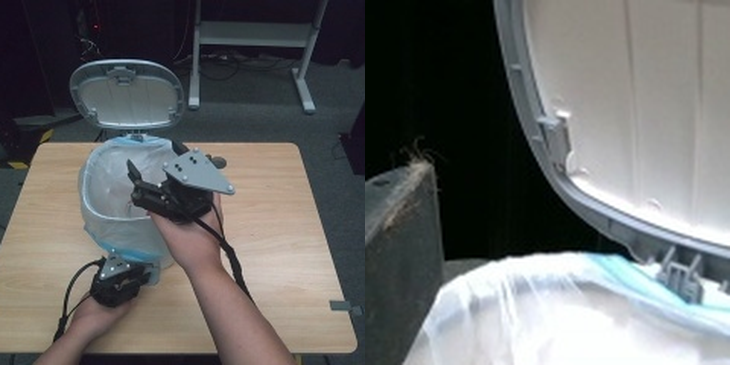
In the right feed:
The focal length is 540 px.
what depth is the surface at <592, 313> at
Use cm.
28.9 cm
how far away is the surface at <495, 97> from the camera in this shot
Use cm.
140.5 cm
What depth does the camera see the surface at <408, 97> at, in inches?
47.3 in
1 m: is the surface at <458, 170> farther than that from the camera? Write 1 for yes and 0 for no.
1
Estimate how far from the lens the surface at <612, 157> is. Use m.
0.277 m
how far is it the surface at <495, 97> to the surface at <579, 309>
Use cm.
116.1 cm
